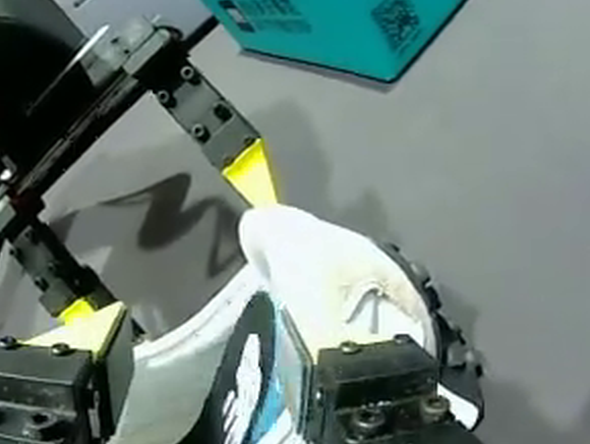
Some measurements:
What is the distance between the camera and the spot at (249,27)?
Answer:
About 50.5 centimeters.
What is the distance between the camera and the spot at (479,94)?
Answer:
About 27.4 centimeters.
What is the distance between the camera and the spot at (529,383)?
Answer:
About 15.6 centimeters.
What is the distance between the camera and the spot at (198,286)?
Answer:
About 32.9 centimeters.
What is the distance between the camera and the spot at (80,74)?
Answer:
About 15.7 centimeters.
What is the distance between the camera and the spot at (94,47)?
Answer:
About 15.3 centimeters.
